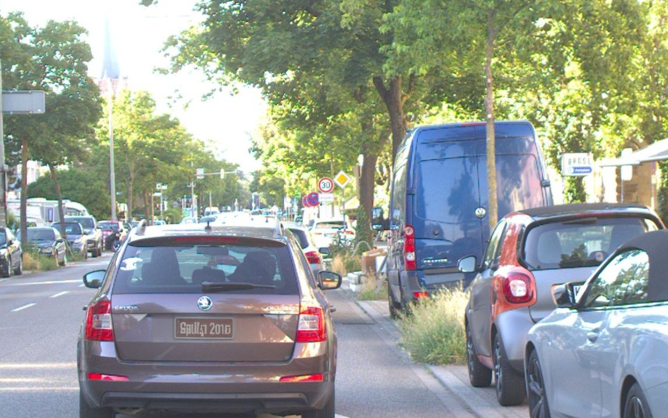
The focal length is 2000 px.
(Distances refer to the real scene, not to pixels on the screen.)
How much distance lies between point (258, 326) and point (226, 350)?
25cm

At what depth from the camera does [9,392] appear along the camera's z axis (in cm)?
1721

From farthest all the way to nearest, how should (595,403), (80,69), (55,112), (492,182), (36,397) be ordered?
1. (80,69)
2. (55,112)
3. (492,182)
4. (36,397)
5. (595,403)

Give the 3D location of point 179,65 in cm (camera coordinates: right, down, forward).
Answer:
(-427, -395, 5552)

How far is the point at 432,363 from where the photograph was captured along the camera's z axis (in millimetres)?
21131

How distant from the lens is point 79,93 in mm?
65559

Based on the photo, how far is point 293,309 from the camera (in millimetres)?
12401

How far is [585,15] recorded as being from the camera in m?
21.7

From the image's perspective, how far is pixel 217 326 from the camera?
40.5ft

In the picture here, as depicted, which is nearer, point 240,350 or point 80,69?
point 240,350

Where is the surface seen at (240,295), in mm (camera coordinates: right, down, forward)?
(-577, 533, 12397)

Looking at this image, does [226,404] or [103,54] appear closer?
[226,404]

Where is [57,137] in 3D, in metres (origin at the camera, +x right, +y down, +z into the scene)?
(-9.05, -2.31, 65.24)

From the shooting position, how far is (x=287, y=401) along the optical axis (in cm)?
1231

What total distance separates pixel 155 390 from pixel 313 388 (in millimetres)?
974

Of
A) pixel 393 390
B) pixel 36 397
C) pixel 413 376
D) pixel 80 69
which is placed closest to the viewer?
pixel 36 397

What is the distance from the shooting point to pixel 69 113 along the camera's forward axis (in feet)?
217

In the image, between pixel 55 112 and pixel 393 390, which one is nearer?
pixel 393 390

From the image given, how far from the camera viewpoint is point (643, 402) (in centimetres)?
1045

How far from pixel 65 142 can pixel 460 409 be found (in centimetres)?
5383

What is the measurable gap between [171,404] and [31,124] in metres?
56.4

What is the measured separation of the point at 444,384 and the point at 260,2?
21.8m

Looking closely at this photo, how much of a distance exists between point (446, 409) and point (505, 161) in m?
6.23
